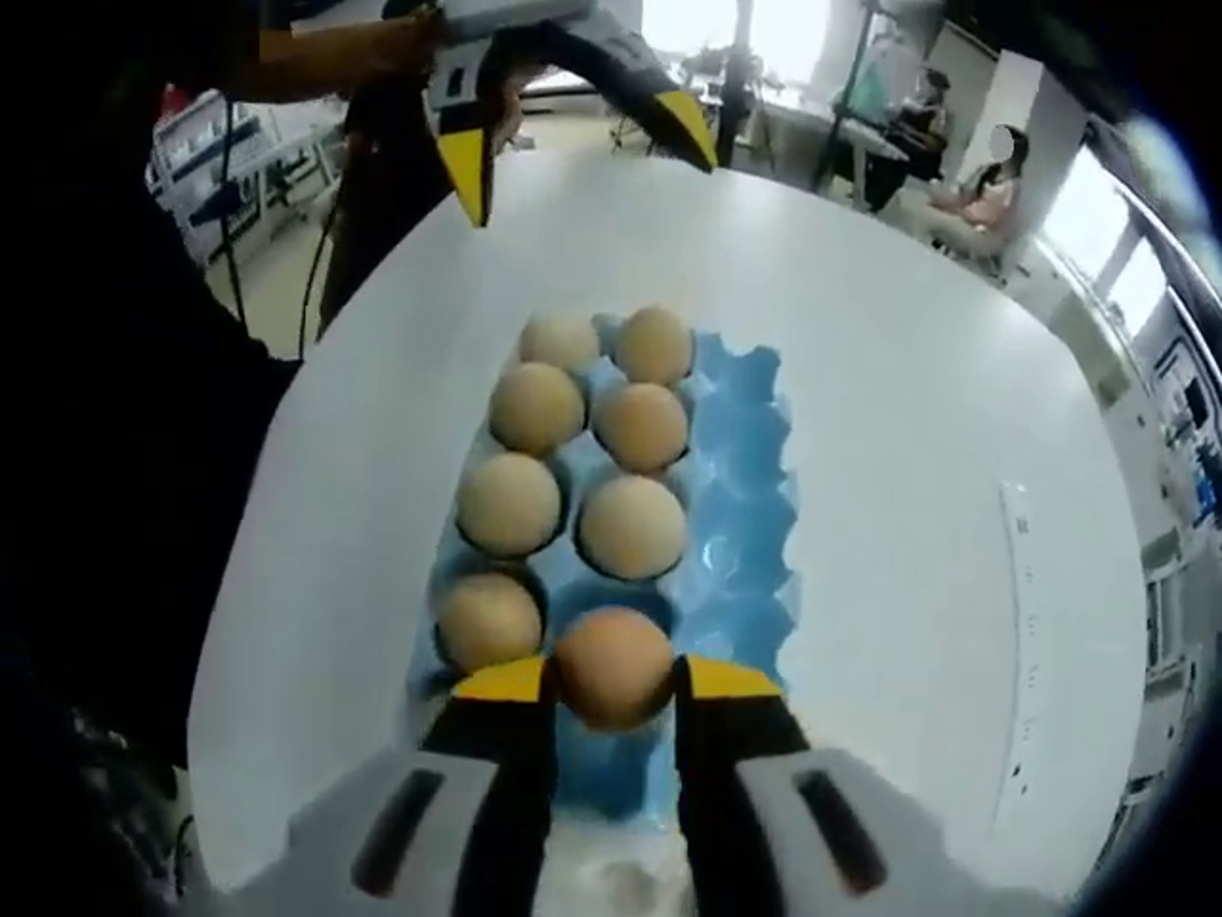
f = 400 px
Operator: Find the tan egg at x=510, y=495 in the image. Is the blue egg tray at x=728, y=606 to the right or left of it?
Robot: Right
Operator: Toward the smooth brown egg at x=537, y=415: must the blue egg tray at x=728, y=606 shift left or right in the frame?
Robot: Left
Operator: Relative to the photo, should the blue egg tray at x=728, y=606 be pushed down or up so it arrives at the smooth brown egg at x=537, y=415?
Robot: Up
